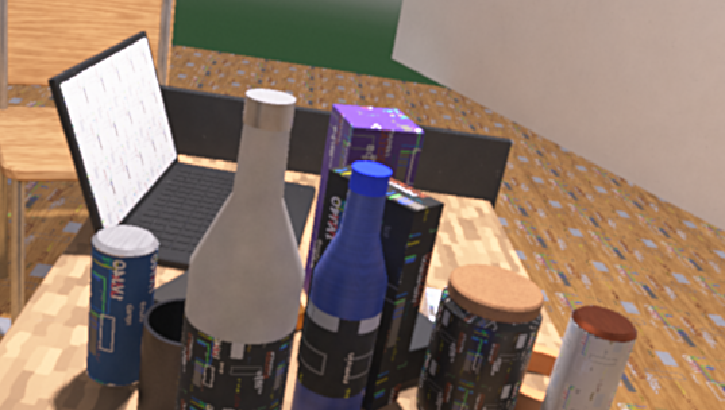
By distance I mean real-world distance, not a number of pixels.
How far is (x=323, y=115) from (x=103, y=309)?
641 millimetres

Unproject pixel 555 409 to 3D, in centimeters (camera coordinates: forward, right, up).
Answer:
(67.2, 16.2, -17.3)

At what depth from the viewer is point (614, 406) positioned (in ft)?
6.541

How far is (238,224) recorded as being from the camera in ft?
1.583

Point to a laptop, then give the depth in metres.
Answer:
[143,155], 1.028 metres

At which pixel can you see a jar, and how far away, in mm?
(479,348), 658 mm

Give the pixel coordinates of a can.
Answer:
[119,302]

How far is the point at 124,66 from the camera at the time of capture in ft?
3.297

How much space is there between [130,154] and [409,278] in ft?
1.570

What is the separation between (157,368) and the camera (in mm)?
588

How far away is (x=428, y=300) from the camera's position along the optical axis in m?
0.865

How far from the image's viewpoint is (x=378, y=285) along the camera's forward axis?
2.031 ft

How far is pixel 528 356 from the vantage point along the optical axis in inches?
26.75

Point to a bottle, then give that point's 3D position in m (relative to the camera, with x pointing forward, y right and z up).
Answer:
[239, 327], at (0.489, -0.077, -0.076)

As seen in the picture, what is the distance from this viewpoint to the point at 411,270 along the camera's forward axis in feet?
2.155

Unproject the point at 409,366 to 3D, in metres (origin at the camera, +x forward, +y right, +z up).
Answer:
(0.751, 0.045, -0.153)
